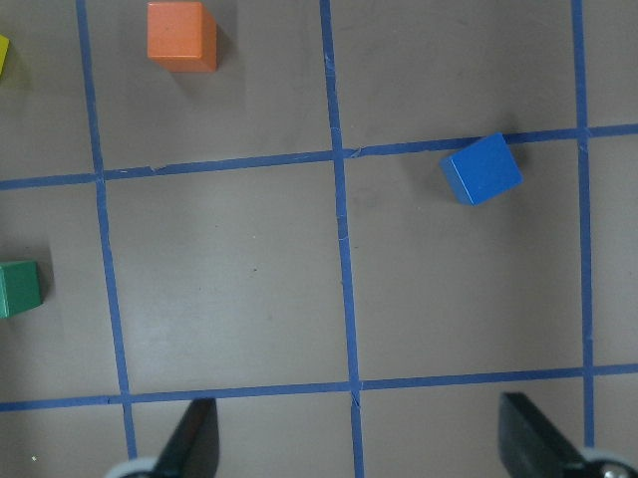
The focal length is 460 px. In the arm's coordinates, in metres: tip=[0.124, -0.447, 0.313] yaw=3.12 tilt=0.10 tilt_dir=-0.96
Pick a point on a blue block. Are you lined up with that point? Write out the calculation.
Blue block: pixel (481, 171)
Spot straight below the gripper: (351, 284)
Offset right in the picture ≈ 0.115 m
Offset up in the picture ≈ 0.106 m
Picture right, in the arm's axes = (cos(yaw), sin(yaw)) = (cos(3.12), sin(3.12)) = (-1.000, 0.022)
Picture up, in the arm's axes = (-sin(yaw), cos(yaw)) = (-0.022, -1.000)
Move = offset right × picture right + offset up × picture up = 0.115 × (-1.000, 0.022) + 0.106 × (-0.022, -1.000) = (-0.117, -0.103) m
Goal = tip + move = (0.124, -0.447) + (-0.117, -0.103) = (0.007, -0.550) m
Length of the move = √((-0.117)² + (-0.103)²) = 0.156 m
Lined up (within 0.02 m)? 0.156 ≥ 0.02, so no
